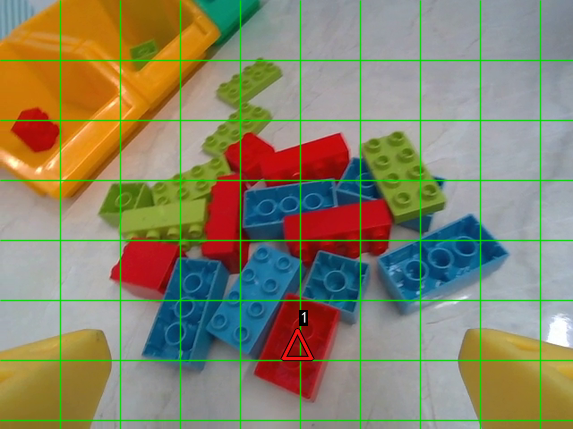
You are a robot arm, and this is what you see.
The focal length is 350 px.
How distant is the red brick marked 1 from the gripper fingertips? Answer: 4 inches.
